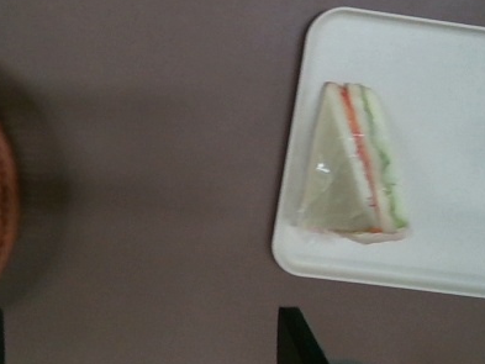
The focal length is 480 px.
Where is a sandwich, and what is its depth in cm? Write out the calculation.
Pixel: (351, 201)
Opposite edges: (350, 237), (374, 93)
Apparent span = sqrt((374 - 350)**2 + (237 - 93)**2) = 146 px
True span ~ 13.9 cm
Distance from the camera = focal length * true span / apparent span = 480 * 13.9 / 146 = 45.7 cm
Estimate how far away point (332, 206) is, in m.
0.463
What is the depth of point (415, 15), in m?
0.453
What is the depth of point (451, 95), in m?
0.462
